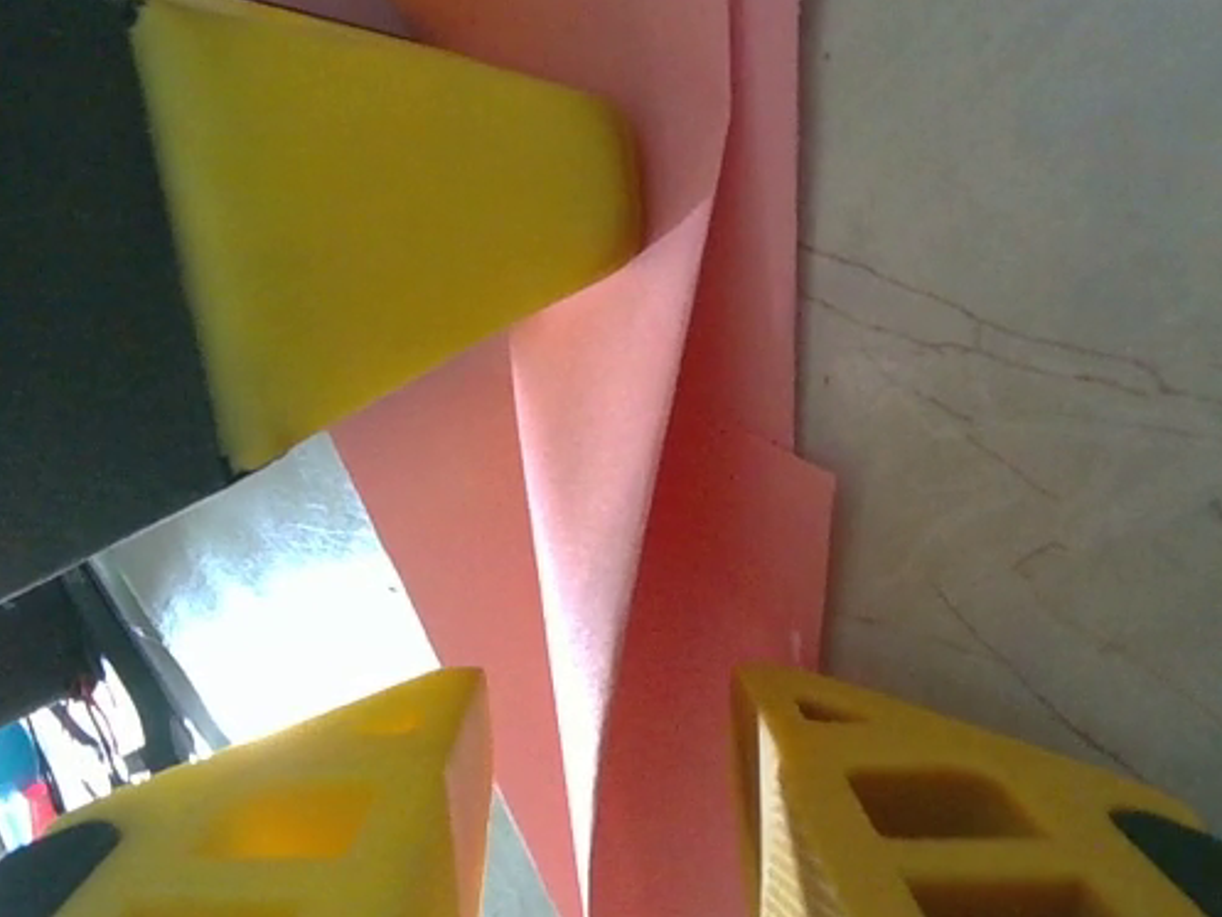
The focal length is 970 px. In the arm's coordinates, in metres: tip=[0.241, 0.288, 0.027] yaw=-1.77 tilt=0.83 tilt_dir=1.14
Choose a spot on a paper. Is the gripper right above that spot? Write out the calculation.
Paper: at (652, 576)
Where the gripper would land: (714, 652)
Offset right in the image: about -0.008 m
Offset up in the image: about 0.006 m
Image right, in the arm's axes = (cos(yaw), sin(yaw)) = (cos(-1.77), sin(-1.77)) = (-0.198, -0.980)
Image up, in the arm's axes = (-sin(yaw), cos(yaw)) = (0.980, -0.198)
Move = offset right * image right + offset up * image up = -0.008 * (-0.198, -0.980) + 0.006 * (0.980, -0.198) = (0.007, 0.007) m
Goal = tip + move = (0.241, 0.288) + (0.007, 0.007) = (0.248, 0.295) m
Distance to move = sqrt(0.007^2 + 0.007^2) = 0.010 m
Lined up (within 0.02 m)? 0.010 < 0.02, so yes
